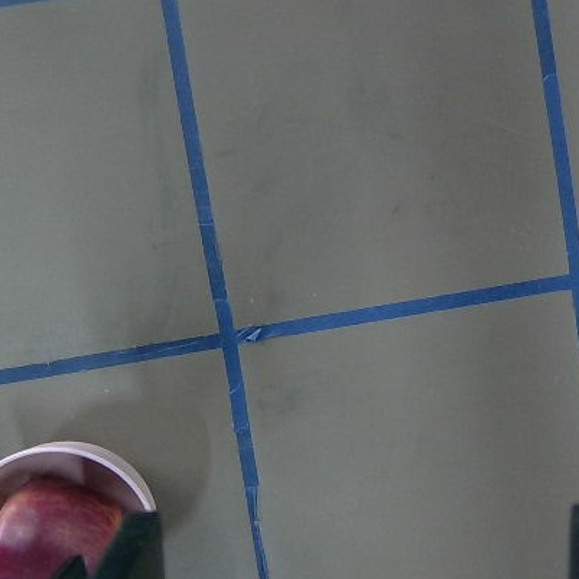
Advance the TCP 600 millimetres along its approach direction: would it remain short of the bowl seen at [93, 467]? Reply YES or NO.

NO.

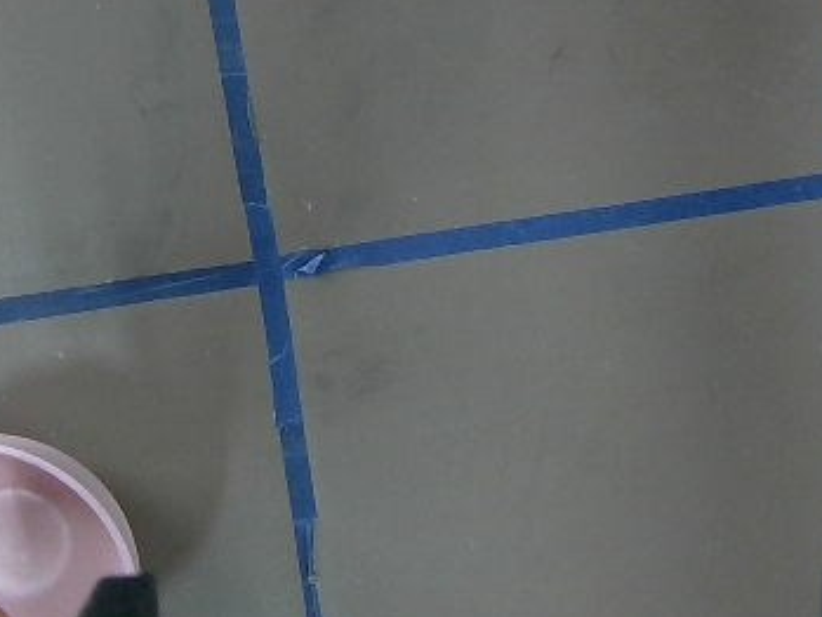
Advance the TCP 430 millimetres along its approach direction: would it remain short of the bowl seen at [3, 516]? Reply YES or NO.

NO.

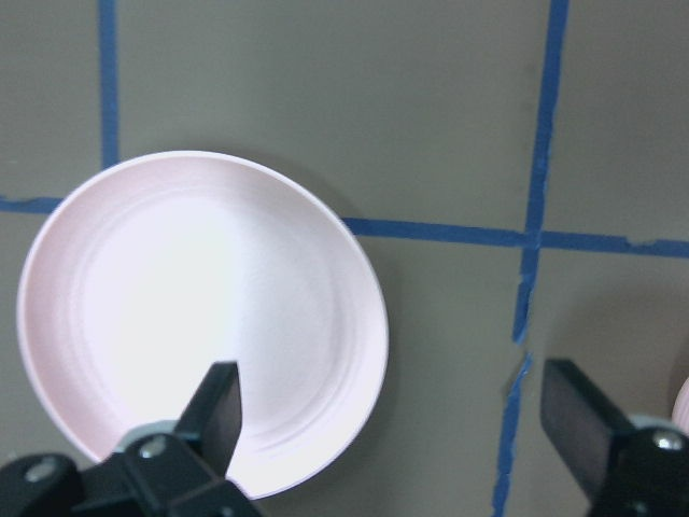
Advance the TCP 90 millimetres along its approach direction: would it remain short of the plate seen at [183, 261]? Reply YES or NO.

YES.

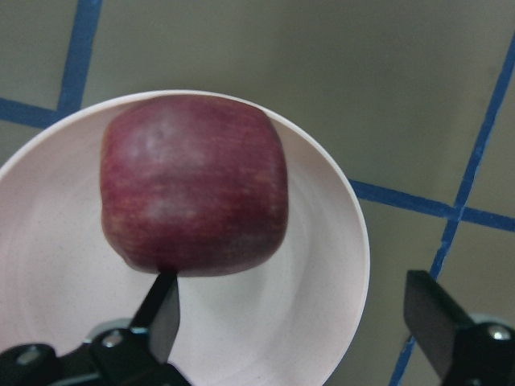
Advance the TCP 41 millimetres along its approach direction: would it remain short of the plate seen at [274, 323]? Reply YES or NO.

YES.

